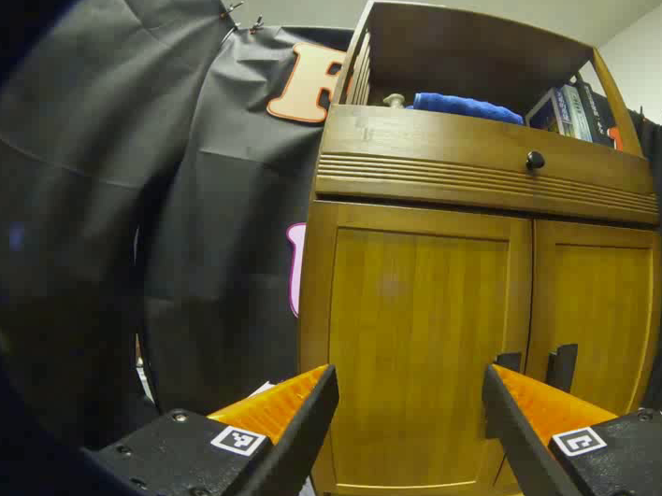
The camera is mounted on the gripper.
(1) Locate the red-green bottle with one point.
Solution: red-green bottle not found
